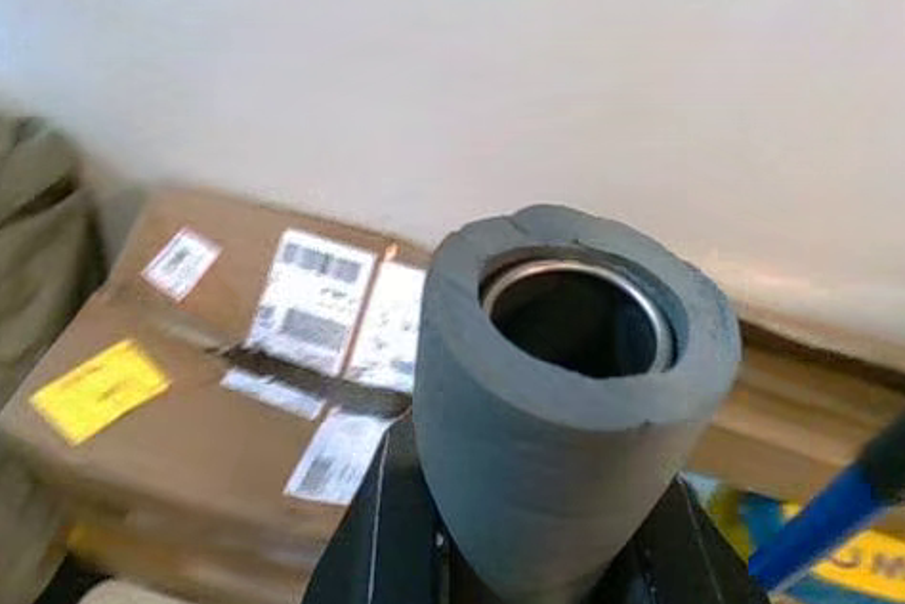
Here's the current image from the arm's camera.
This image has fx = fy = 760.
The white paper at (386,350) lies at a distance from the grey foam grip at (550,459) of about 69.9cm.
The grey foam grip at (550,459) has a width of 2.5cm.
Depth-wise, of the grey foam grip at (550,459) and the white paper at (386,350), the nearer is the grey foam grip.
